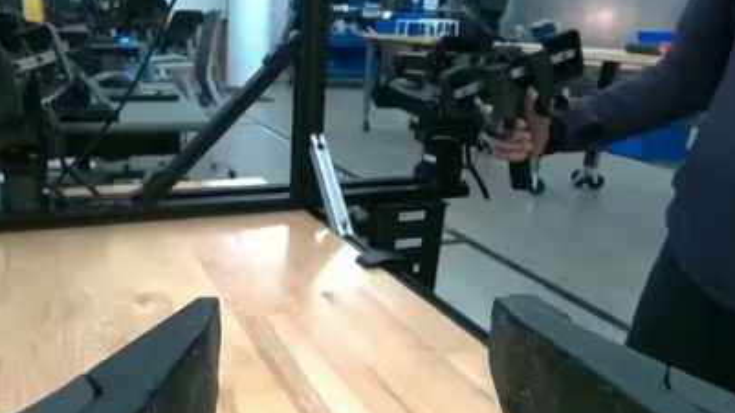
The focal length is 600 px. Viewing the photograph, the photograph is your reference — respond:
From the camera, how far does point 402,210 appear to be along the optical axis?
0.91 metres

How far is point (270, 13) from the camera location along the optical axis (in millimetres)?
4513

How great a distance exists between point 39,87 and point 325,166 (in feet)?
1.22

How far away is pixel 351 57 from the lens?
5207 millimetres

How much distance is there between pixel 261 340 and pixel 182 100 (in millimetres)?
872

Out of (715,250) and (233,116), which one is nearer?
(715,250)

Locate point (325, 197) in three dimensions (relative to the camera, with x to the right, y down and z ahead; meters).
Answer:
(-0.057, -0.012, 0.777)

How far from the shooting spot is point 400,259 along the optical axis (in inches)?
26.43

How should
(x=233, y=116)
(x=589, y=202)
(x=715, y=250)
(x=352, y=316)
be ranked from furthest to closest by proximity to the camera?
(x=589, y=202) → (x=233, y=116) → (x=715, y=250) → (x=352, y=316)

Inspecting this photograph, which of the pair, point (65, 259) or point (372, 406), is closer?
point (372, 406)

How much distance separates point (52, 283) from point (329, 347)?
28.1 cm

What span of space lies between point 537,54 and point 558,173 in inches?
149.98

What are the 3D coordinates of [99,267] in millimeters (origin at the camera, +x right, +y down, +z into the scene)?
(-278, 63, 587)

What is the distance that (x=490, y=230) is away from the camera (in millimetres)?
3370

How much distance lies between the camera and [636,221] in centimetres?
371.4

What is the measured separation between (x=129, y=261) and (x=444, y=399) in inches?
14.20

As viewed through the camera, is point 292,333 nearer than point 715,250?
Yes

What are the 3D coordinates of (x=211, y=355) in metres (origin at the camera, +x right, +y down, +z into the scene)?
(-0.026, 0.024, 0.094)

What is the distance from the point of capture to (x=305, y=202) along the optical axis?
0.82 metres

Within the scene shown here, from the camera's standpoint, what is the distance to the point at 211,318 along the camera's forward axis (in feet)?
0.31

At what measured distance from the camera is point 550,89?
721 millimetres

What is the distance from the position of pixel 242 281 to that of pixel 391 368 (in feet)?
0.64

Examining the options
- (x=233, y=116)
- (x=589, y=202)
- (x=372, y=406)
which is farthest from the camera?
(x=589, y=202)
